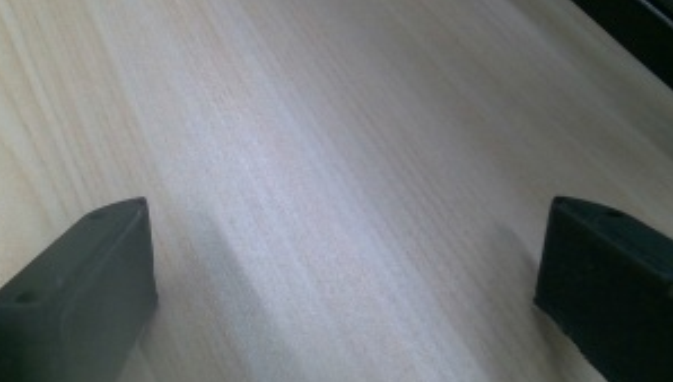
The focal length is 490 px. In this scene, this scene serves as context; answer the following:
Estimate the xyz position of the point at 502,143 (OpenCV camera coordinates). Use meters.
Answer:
(0.040, -0.012, 0.123)

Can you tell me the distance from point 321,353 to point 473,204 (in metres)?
0.05

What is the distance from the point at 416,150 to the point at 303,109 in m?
0.03

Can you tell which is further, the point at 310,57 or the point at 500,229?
the point at 310,57

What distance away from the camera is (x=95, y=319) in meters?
0.07

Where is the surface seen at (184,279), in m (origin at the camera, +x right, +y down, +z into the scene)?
(-0.033, 0.019, 0.104)

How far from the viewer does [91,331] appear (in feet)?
0.21

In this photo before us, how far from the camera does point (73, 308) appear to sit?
60mm

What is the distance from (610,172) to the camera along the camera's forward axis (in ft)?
0.39

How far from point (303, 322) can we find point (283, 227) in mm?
22

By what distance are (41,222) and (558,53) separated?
0.14 meters

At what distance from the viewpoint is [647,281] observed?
2.65 inches

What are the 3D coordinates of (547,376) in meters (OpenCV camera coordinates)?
(0.041, 0.036, 0.097)

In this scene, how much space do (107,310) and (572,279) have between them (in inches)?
2.87

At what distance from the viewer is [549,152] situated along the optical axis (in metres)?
0.12

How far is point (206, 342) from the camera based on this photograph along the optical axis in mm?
97

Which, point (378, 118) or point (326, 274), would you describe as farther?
point (378, 118)

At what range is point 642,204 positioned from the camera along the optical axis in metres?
0.12

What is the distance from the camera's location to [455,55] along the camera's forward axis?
13.6cm

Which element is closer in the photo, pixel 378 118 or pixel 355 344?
pixel 355 344

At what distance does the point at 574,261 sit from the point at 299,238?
2.14 inches
